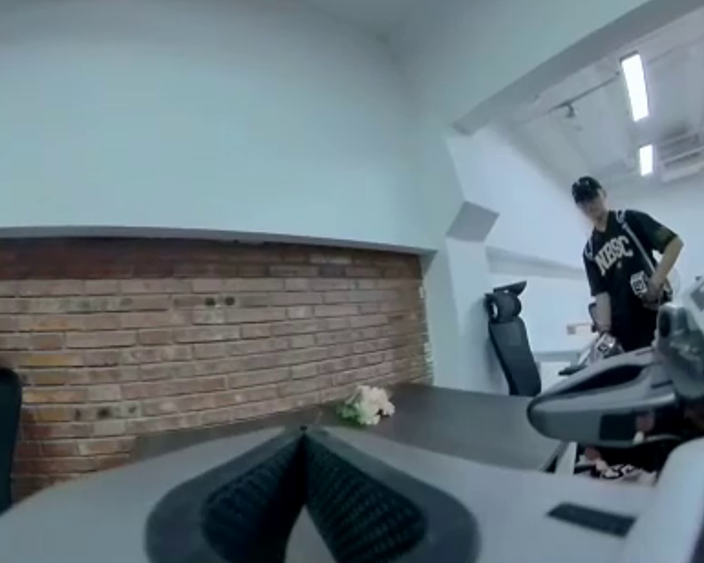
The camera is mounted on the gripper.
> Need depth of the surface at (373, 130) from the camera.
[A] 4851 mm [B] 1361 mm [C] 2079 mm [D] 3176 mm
[B]
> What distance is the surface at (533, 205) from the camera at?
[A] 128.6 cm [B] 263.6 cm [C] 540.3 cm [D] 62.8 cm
[B]
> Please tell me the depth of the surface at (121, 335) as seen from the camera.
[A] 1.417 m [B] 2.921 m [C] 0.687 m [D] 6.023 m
[C]
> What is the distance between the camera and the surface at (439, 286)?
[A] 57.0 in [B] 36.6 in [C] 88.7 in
[A]
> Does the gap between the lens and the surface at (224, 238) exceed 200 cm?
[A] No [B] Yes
[A]
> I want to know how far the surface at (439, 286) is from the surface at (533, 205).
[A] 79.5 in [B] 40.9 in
[A]
